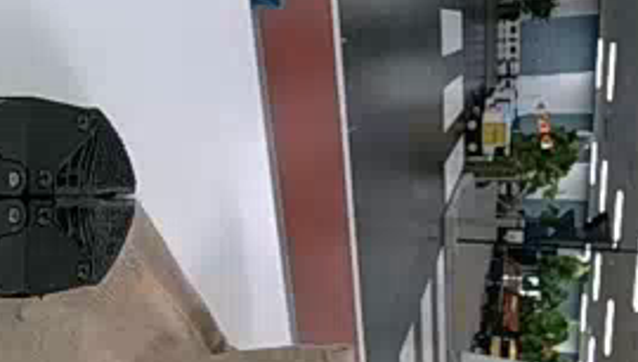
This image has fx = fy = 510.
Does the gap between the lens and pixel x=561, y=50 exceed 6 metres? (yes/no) yes
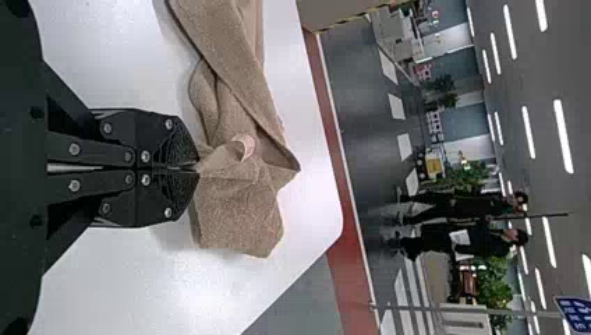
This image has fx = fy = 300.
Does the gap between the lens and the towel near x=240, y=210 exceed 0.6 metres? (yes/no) no
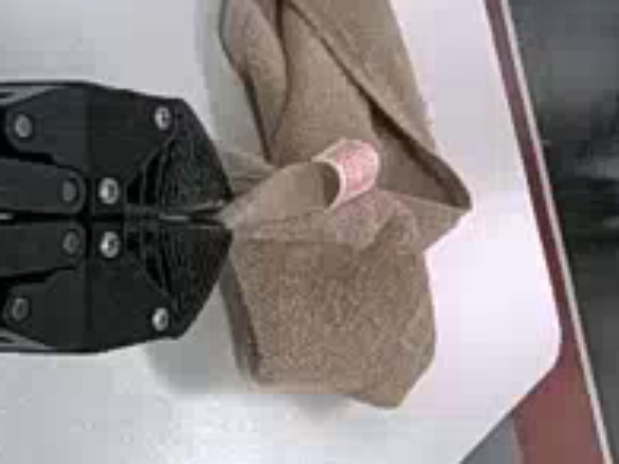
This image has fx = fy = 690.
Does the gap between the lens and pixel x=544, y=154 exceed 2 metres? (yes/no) yes
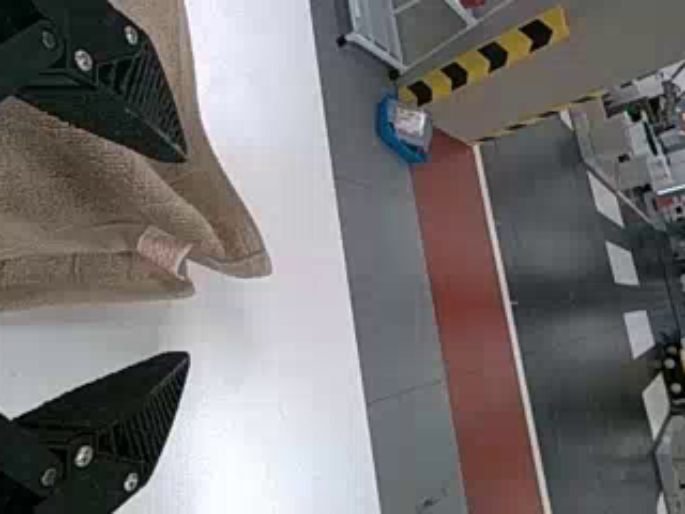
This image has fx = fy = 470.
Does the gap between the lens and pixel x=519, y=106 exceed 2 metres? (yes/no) yes
